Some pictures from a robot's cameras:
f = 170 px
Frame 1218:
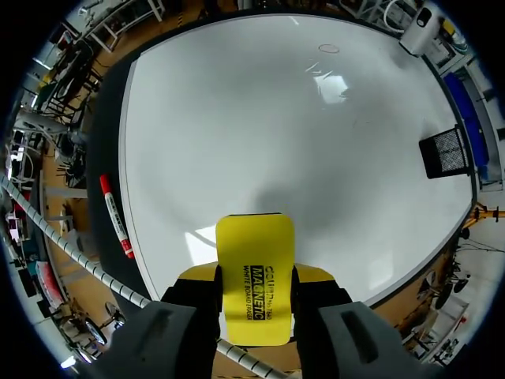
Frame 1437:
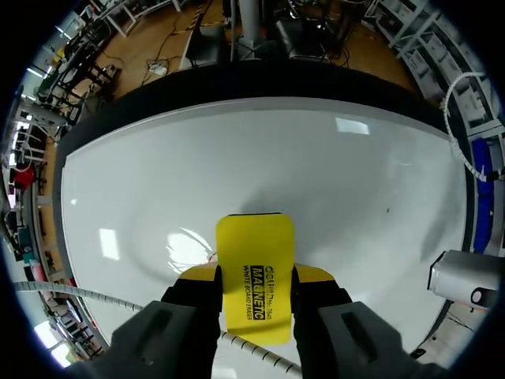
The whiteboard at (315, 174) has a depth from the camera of 14.4 centimeters.
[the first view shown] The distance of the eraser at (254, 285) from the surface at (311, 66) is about 28.5 centimeters.
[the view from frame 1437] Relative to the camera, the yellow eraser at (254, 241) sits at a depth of 9.4 centimeters.
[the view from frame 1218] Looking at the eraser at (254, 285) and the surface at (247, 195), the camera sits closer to the eraser at (254, 285).
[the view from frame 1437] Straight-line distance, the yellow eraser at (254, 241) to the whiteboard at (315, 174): 8.8 centimeters.
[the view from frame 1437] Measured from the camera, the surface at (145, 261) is 14.8 centimeters away.
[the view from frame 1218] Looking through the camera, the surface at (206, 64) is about 19.5 centimeters away.
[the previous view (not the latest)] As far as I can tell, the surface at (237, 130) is 18.7 centimeters from the camera.
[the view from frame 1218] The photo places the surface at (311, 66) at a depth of 19.0 centimeters.
